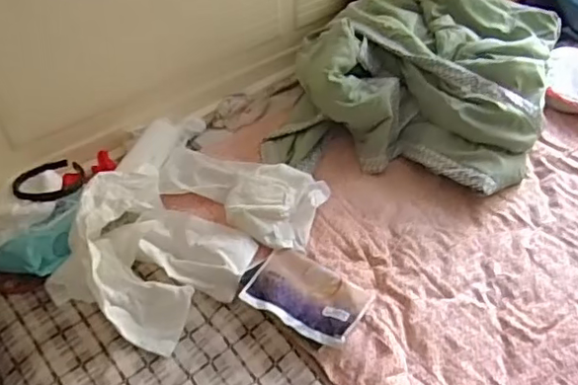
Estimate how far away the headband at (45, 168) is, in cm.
111.4
